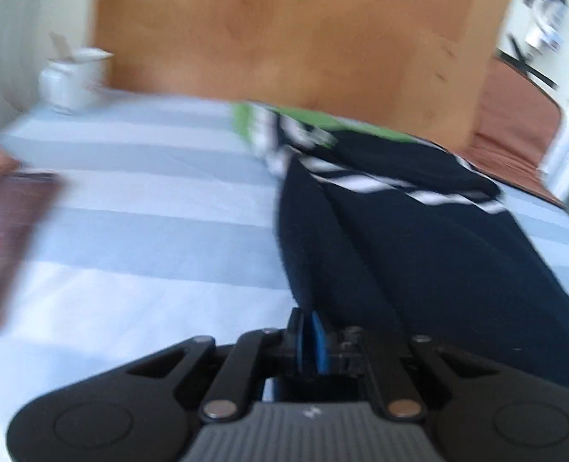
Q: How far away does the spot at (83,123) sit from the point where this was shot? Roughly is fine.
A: roughly 0.33 metres
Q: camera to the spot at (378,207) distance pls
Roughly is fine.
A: roughly 0.26 metres
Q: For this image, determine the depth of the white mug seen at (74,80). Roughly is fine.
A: roughly 0.32 metres
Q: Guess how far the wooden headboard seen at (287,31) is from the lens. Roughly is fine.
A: roughly 0.43 metres
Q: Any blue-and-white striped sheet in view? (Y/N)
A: Y
